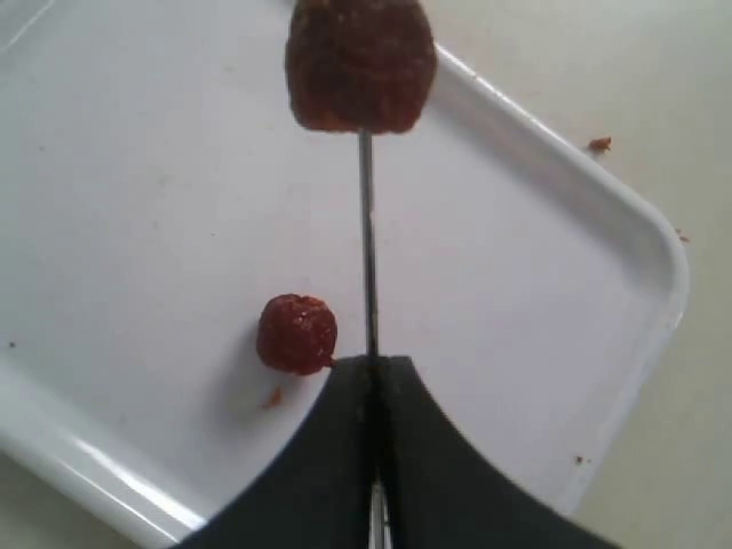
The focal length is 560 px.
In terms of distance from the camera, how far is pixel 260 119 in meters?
0.207

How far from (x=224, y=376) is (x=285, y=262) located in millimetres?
44

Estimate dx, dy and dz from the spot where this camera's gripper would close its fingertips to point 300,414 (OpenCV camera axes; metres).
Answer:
(-0.024, 0.025, 0.075)

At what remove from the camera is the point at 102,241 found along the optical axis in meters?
0.192

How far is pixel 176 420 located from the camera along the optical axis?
188mm

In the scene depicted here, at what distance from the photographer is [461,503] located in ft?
0.218

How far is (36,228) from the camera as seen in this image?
18.9 cm

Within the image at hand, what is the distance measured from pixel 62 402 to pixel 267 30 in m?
0.147

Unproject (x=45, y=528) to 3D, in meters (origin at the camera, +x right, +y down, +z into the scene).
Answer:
(-0.100, 0.088, 0.178)

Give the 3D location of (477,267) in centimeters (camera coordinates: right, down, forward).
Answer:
(4.3, 0.7, 21.3)

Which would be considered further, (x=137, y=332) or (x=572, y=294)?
(x=572, y=294)

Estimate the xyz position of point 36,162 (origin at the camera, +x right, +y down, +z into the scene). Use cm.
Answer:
(-11.1, -2.9, 19.2)

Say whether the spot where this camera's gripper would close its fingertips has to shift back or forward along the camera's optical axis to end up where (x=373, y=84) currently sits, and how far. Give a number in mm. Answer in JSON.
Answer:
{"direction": "back", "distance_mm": 26}

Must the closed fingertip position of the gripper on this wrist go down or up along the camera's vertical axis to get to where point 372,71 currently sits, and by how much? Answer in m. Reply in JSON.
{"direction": "up", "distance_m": 0.061}

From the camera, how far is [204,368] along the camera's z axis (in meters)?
0.191

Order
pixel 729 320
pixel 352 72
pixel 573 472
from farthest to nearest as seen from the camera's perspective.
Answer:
pixel 729 320 → pixel 573 472 → pixel 352 72

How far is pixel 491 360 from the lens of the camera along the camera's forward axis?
0.684 ft

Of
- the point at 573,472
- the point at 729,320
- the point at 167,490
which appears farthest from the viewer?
the point at 729,320

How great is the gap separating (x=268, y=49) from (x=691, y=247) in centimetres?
18.5

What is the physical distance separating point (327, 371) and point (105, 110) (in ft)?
0.392

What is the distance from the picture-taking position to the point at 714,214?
234 mm

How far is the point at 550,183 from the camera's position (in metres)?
0.222

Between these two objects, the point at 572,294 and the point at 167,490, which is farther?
the point at 572,294

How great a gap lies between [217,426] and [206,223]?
0.227 feet

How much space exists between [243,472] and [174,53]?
0.149 metres

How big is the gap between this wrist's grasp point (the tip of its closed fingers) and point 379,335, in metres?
0.083

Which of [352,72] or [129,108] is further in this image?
[129,108]
